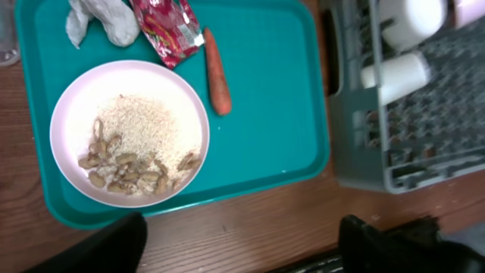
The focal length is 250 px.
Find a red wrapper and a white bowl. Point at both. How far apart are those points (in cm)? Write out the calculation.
Red wrapper: pixel (167, 20), depth: about 33.0 cm
White bowl: pixel (122, 76), depth: about 31.3 cm
Gap across the image: about 9.6 cm
Depth gap = 33.0 - 31.3 = 1.7 cm
Total distance = sqrt(gap across the image^2 + depth gap^2) = sqrt(9.6^2 + 1.7^2) = 9.7 cm
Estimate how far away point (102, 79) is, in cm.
30.2
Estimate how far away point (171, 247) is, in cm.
34.6
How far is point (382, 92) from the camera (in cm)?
38.7
